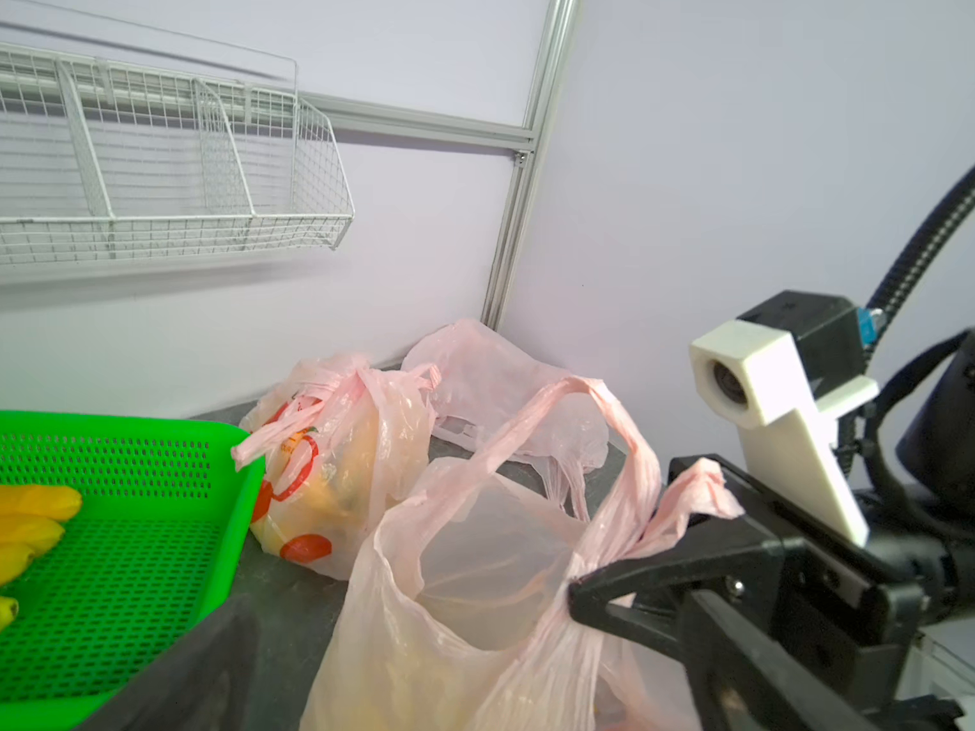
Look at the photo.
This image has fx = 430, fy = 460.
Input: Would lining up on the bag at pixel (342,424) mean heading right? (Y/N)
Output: N
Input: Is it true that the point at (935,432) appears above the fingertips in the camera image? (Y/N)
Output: Y
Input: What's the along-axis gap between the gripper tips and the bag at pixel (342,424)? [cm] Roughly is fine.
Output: 33 cm
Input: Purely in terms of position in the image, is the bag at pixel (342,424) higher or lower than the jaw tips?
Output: higher
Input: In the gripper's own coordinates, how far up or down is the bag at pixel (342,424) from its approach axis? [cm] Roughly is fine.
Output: down by 16 cm
